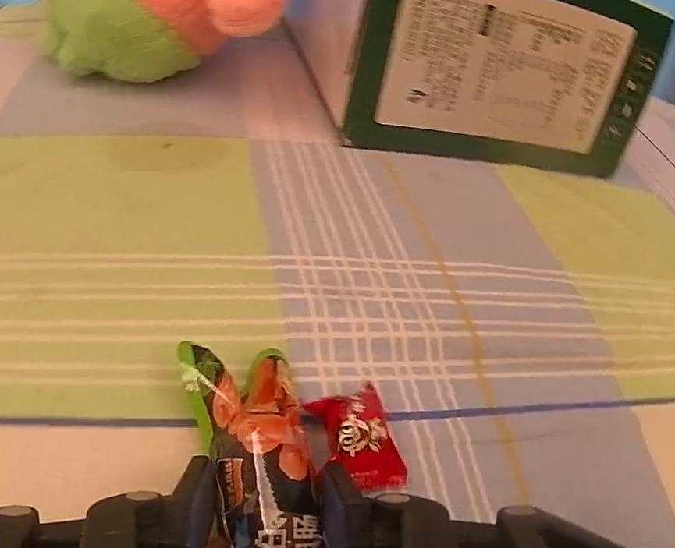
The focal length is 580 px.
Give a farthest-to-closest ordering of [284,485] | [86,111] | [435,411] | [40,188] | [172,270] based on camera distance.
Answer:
1. [86,111]
2. [40,188]
3. [172,270]
4. [435,411]
5. [284,485]

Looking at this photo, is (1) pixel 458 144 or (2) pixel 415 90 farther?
(1) pixel 458 144

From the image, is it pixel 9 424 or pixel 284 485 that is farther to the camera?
pixel 9 424

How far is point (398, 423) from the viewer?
0.200 metres

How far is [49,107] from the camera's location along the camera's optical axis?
30.9cm

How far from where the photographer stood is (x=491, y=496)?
0.186 m

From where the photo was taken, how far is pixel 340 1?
0.322 metres

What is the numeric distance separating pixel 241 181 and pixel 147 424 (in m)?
0.142

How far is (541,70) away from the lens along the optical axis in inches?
12.42

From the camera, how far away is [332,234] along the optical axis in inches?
10.45

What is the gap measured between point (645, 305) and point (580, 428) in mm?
107

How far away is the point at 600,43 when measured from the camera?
1.013 feet

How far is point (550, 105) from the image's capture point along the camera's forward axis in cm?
33.3

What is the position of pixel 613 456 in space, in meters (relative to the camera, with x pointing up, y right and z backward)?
(-0.070, 0.113, -0.209)

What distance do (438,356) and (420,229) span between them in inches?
3.10

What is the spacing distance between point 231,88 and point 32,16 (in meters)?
0.232

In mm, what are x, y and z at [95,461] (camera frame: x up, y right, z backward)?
(-58, -75, -164)

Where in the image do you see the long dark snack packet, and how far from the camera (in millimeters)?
(260, 462), 140 millimeters
